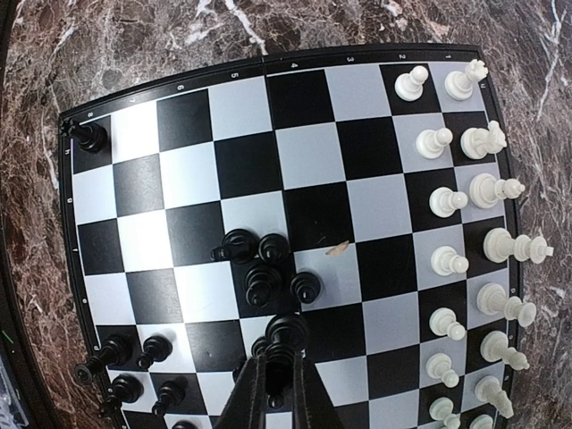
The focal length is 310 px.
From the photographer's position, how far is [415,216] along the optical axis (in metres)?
0.15

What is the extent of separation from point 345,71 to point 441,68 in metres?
0.06

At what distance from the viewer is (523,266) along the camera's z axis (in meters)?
0.15

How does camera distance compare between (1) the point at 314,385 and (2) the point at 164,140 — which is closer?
(1) the point at 314,385

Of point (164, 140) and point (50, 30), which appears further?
point (50, 30)

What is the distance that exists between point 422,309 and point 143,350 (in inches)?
6.33

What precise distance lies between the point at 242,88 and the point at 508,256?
0.596 ft

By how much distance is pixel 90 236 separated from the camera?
159 mm

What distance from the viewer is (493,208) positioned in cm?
14.6

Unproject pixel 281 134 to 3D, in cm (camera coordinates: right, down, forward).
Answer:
(0.2, -4.1, 15.4)

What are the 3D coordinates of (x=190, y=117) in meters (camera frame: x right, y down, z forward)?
(-0.047, -0.053, 0.157)

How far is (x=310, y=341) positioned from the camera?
15.2 centimetres

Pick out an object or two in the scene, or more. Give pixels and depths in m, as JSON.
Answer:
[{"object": "board", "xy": [308, 152], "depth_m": 0.153}, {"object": "small tan crumb", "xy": [337, 249], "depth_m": 0.152}]

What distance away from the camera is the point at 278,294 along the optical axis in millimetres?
152

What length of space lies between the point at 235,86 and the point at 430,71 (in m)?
0.11

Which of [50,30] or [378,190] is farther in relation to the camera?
[50,30]

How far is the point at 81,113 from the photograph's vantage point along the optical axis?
0.528 ft

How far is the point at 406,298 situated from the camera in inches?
5.87
